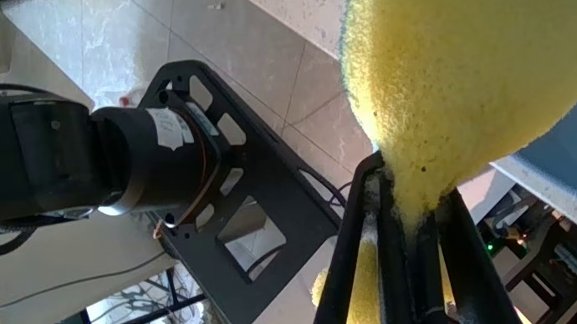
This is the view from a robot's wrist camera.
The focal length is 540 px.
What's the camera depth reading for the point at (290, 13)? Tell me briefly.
Estimated at 0.37 metres.
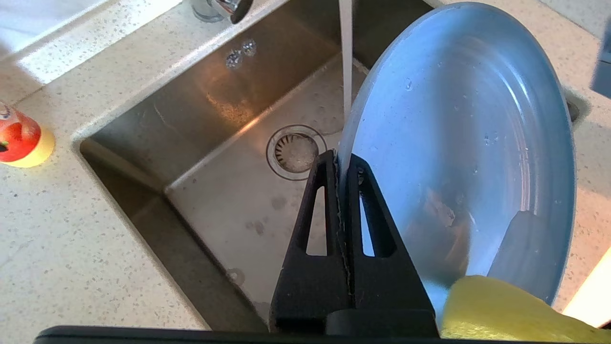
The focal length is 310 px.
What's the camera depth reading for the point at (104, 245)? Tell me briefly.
Estimated at 0.33 metres.
